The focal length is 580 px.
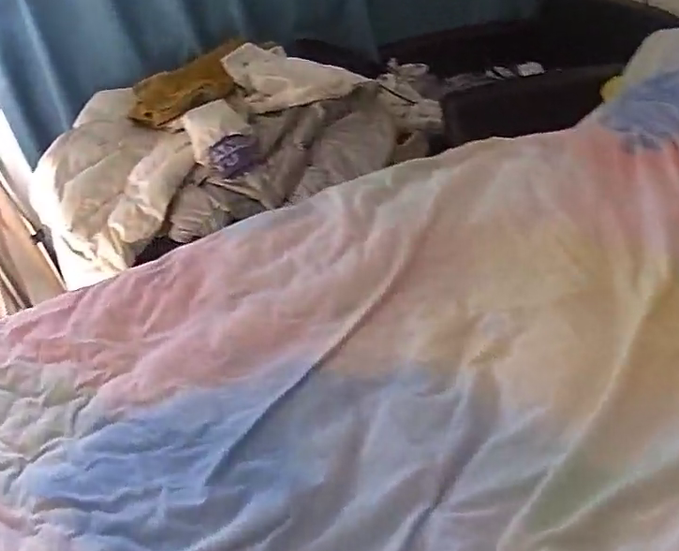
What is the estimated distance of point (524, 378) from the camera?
49.3cm

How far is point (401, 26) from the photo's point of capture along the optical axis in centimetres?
164.0

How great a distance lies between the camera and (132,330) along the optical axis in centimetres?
67.2

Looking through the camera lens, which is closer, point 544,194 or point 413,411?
point 413,411

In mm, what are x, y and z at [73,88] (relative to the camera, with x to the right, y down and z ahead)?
(-733, -577, 1469)

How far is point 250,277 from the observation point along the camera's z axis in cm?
69.0

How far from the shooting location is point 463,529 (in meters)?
0.39

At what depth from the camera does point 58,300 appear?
2.453 ft

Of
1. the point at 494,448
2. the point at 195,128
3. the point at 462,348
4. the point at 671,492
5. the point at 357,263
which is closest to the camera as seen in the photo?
the point at 671,492

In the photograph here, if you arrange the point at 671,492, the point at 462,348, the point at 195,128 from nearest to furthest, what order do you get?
the point at 671,492, the point at 462,348, the point at 195,128

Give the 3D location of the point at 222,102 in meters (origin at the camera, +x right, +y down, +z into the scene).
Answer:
(-0.242, -0.386, 1.195)

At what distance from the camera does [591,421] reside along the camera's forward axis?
17.07 inches

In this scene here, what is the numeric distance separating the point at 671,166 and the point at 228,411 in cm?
65.9

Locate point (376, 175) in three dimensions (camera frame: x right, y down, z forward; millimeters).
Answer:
(54, -143, 805)

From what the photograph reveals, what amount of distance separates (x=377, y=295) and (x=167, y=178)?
2.448ft

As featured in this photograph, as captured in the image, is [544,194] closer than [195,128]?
Yes

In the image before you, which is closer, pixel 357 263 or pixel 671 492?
pixel 671 492

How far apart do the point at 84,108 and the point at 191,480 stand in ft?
4.28

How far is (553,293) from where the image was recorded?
56.8 cm

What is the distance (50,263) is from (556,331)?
1.39m

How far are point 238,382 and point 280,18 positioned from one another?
4.279 ft

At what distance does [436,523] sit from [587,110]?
977 millimetres

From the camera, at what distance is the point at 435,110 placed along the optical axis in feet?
4.54
